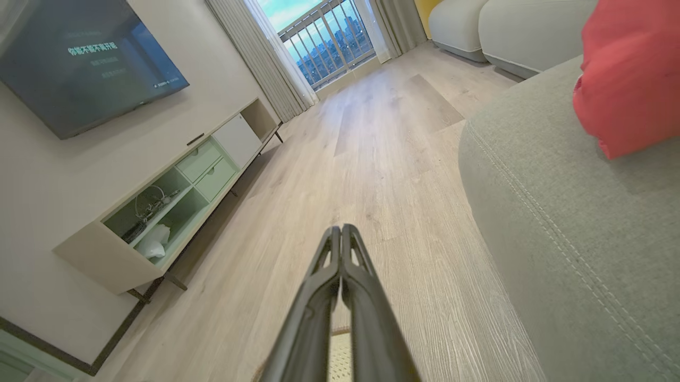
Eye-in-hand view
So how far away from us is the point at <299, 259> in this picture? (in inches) approx. 39.3 inches
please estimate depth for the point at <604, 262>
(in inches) approx. 7.1 inches
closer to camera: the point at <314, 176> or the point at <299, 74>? the point at <314, 176>
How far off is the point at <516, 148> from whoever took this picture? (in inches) approx. 12.3 inches
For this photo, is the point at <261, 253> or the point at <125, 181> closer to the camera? the point at <261, 253>
